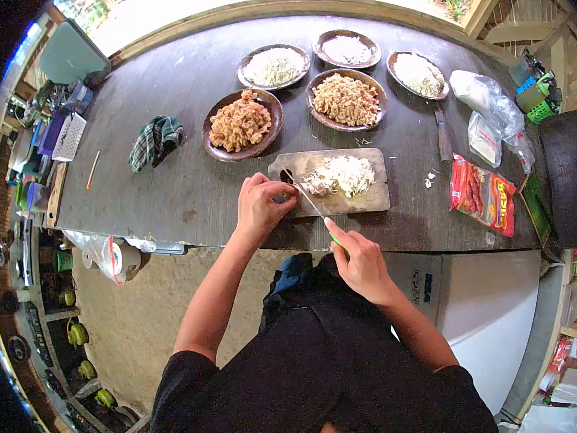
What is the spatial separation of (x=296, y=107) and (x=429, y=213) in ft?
1.254

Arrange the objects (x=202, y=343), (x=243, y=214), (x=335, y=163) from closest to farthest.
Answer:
(x=202, y=343) < (x=243, y=214) < (x=335, y=163)

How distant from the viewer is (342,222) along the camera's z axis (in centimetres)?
43.2

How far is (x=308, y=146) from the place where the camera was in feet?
1.498

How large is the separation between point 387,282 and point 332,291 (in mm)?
141

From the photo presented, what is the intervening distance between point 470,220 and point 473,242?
0.054 meters

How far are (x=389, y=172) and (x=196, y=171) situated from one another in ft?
1.415

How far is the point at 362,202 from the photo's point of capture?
411 mm

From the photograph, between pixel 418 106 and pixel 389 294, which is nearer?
pixel 389 294

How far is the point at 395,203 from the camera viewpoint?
425mm

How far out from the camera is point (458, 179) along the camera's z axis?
39.6cm

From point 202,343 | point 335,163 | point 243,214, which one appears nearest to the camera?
point 202,343

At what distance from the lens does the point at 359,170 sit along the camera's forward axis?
39.8 centimetres

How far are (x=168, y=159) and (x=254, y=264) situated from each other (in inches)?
40.57

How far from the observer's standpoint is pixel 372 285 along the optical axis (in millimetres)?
321

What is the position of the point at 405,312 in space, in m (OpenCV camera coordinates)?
(0.189, 0.157, 0.299)

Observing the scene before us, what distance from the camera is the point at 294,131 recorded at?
46.3 centimetres

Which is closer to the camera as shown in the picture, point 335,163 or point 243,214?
point 243,214

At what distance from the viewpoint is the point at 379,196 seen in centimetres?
40.9

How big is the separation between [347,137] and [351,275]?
0.292 meters

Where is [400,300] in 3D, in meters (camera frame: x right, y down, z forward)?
(0.183, 0.138, 0.311)

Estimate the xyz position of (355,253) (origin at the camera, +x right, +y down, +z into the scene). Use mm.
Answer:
(102, 56, 327)

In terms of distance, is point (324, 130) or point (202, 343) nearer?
point (202, 343)
